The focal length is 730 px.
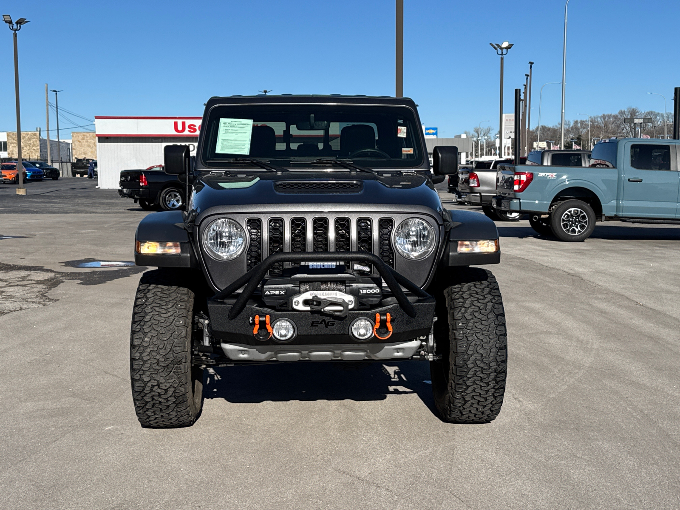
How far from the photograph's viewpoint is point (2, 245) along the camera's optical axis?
44.7 feet

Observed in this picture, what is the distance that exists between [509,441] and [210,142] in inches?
116

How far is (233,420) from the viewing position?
14.5ft

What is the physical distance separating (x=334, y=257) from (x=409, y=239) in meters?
0.61

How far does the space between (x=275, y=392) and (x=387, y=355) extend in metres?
1.43

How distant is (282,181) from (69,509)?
215 cm

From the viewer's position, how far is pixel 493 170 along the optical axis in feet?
68.8

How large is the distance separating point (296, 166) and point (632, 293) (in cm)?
548

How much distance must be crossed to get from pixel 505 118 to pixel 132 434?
35.4m

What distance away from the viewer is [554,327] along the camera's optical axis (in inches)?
274

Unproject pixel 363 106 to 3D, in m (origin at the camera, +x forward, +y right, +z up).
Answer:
(5.43, 0.17, 1.11)

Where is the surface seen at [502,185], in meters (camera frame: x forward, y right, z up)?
(15.45, 3.46, 1.47)

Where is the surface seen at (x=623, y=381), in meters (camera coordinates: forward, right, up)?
(5.22, 2.04, -0.91)

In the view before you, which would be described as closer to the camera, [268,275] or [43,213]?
[268,275]

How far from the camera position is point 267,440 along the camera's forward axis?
4.08 meters

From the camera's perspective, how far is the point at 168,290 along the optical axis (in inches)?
162

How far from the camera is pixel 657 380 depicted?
207 inches

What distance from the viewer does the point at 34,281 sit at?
942 cm

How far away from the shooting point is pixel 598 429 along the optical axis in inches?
167

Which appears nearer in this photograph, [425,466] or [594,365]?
[425,466]

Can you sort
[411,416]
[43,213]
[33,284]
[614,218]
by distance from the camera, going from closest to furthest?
[411,416] < [33,284] < [614,218] < [43,213]

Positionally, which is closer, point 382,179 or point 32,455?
point 32,455

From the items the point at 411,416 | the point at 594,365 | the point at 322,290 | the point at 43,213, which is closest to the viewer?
the point at 322,290
